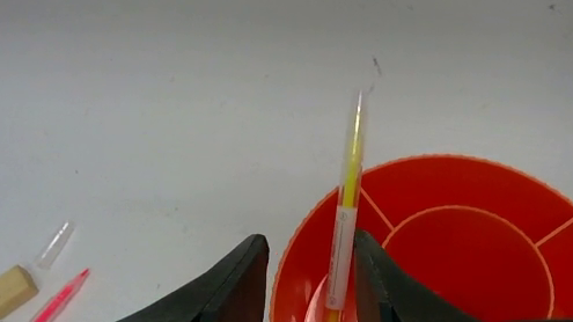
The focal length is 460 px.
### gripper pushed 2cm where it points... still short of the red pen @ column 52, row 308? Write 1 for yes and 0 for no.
1

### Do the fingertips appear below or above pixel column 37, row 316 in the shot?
In the shot, the fingertips are above pixel column 37, row 316.

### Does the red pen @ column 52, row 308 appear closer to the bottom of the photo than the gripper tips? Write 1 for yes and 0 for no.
1.

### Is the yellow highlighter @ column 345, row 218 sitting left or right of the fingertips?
Relative to the end effector, the yellow highlighter @ column 345, row 218 falls on the right.

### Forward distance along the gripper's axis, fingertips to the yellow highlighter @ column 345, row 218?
Looking down the gripper's axis, the fingertips are behind the yellow highlighter @ column 345, row 218 by 3.9cm.

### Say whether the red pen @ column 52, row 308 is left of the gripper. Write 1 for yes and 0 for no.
1

